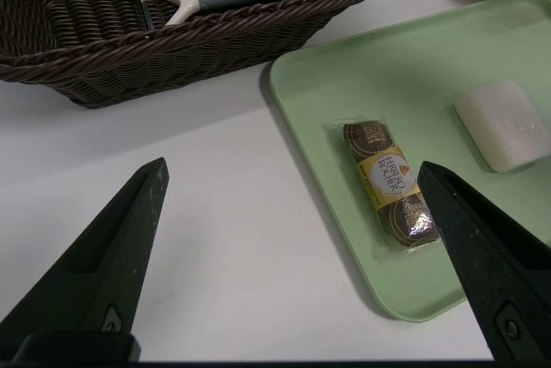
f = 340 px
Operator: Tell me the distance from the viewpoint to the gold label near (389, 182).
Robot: ~274 millimetres
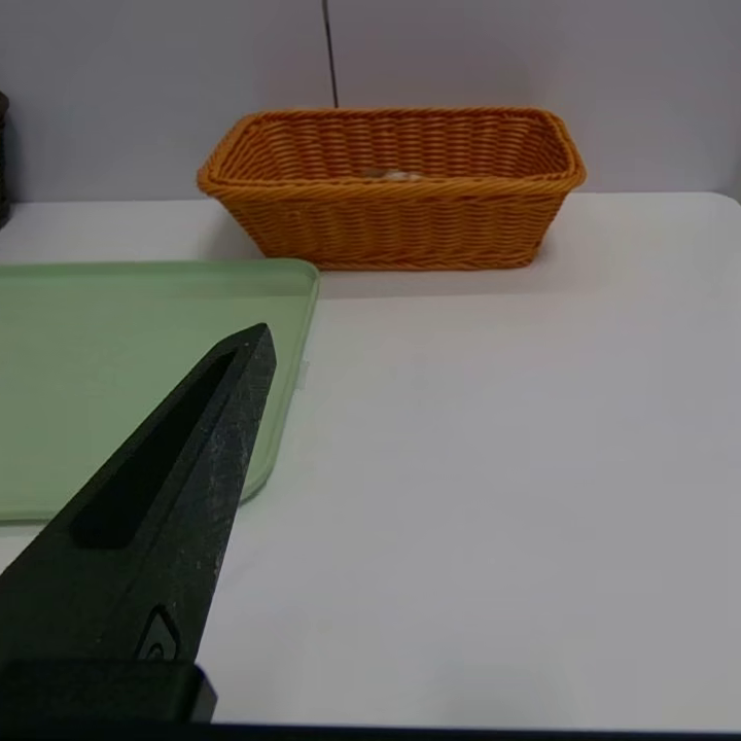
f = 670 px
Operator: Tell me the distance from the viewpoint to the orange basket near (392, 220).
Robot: ~506 millimetres
